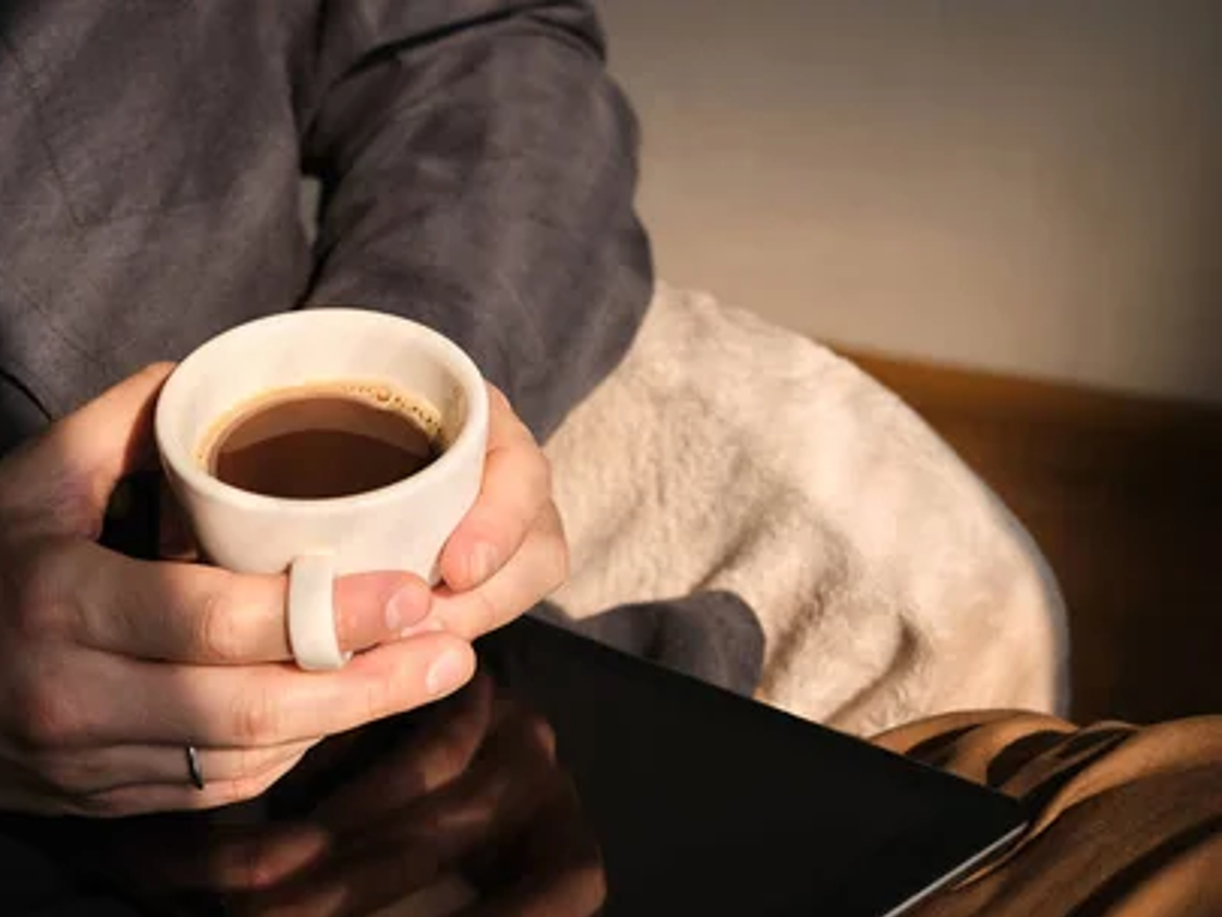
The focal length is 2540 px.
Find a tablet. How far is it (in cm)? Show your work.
Position in the image: (710, 846)
Opposite edges: (143, 888), (1018, 828)
Size in the image = sqrt((1018 - 143)^2 + (888 - 828)^2) = 877 px
True size: about 23.2 cm
Distance from the camera = focal length * true size / size in the image = 2540 * 23.2 / 877 = 67.2 cm
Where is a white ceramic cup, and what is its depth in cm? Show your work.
Position in the image: (324, 520)
Opposite edges: (294, 653), (381, 315)
Size in the image = sqrt((381 - 294)^2 + (653 - 315)^2) = 349 px
True size: about 8.4 cm
Distance from the camera = focal length * true size / size in the image = 2540 * 8.4 / 349 = 61.1 cm
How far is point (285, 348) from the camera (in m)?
0.65
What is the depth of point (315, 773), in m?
0.70
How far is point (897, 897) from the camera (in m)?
0.65
